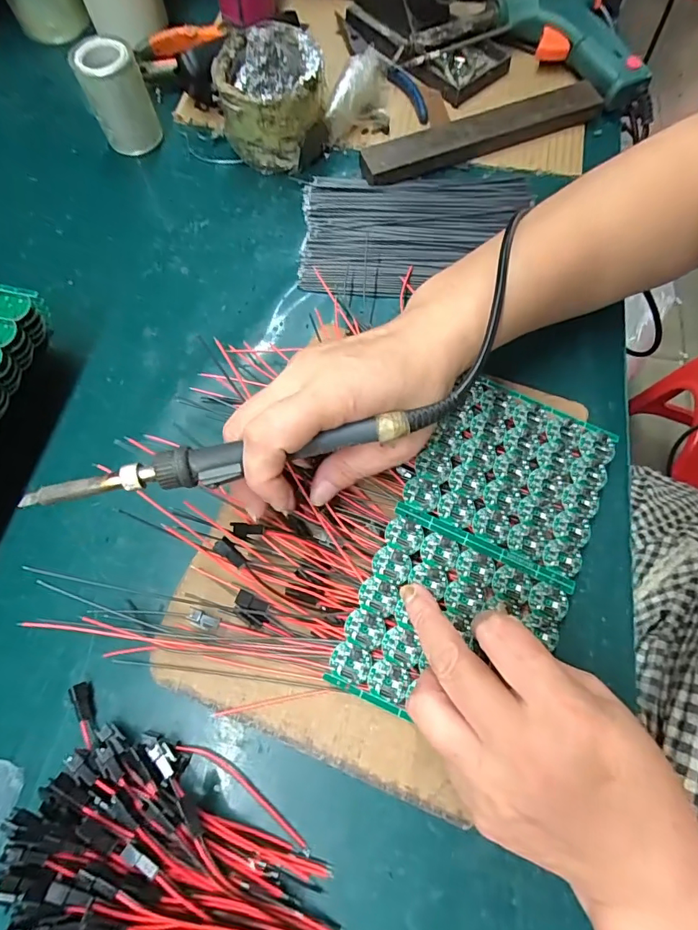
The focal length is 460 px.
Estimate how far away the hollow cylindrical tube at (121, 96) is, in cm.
39.0
